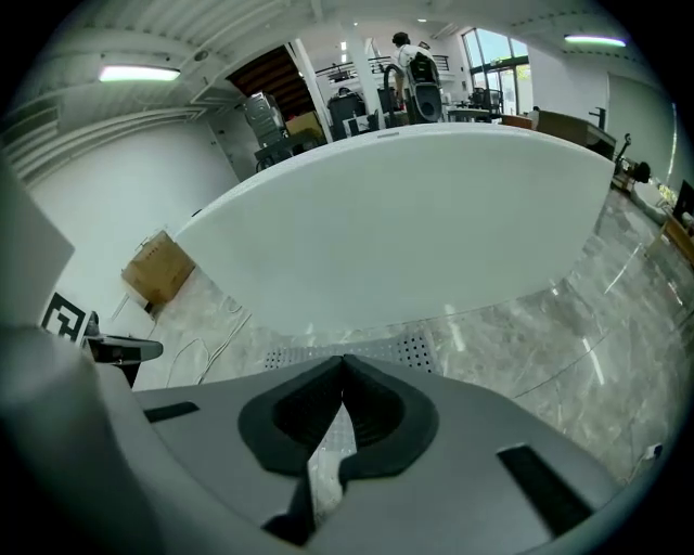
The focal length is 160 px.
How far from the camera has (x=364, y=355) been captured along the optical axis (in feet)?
1.757

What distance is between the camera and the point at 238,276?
40.8 cm

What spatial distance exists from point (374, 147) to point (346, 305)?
39.9 centimetres

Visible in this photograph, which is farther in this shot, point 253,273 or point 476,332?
point 476,332

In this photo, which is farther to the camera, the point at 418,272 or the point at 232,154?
the point at 232,154

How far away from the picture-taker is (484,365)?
0.386 m

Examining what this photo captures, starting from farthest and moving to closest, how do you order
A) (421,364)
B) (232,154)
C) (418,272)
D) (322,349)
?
1. (232,154)
2. (322,349)
3. (421,364)
4. (418,272)

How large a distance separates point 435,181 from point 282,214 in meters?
0.268

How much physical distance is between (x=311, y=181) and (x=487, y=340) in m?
0.677

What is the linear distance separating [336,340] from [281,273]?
0.358 m

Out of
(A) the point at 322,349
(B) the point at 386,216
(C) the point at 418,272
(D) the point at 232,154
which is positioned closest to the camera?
(B) the point at 386,216

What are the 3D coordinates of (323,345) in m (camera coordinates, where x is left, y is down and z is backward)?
(0.084, 0.275, -0.605)

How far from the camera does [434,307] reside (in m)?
0.493

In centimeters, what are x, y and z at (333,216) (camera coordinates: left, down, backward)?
(2.1, -10.3, -27.8)

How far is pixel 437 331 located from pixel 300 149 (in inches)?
133.68

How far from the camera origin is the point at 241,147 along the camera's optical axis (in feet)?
10.302

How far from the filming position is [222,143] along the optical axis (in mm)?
2841

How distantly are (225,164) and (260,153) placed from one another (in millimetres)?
2025

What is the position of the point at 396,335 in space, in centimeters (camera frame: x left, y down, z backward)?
(-18.2, 21.7, -55.1)

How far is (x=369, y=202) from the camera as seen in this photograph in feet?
0.847

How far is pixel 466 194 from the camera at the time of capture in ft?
0.767

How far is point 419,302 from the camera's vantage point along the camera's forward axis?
476 millimetres
